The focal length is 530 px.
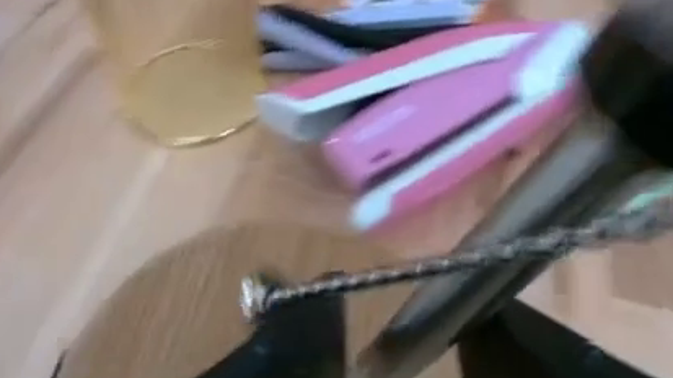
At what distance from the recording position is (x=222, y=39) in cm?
24.8

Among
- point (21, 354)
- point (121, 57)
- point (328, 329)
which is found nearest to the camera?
point (328, 329)

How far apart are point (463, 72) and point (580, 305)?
123 millimetres

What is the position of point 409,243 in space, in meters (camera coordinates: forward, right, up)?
(0.247, 0.034, -0.026)

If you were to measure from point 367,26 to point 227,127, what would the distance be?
0.108 meters

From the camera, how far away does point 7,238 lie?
24.2 centimetres

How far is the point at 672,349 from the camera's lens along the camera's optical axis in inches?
8.77

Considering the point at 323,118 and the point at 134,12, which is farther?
the point at 323,118

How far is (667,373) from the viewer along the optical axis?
8.50 inches

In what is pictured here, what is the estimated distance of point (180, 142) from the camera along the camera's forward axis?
27.8 centimetres

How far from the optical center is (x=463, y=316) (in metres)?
0.080

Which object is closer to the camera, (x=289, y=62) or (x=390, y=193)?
(x=390, y=193)

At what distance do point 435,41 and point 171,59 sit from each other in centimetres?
13.0

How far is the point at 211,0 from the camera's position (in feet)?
0.749

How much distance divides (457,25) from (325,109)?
135 mm

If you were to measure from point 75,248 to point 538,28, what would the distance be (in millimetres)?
257

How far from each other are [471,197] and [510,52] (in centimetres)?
7.8

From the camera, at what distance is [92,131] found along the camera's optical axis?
283mm

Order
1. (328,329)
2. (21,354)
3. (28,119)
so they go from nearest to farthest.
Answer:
(328,329) → (21,354) → (28,119)

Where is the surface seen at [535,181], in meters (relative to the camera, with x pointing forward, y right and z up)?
(0.064, 0.024, 0.001)

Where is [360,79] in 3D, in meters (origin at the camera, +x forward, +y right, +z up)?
(0.249, 0.011, 0.051)

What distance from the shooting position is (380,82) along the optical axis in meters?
0.251

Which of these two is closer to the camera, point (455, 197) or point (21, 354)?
point (21, 354)
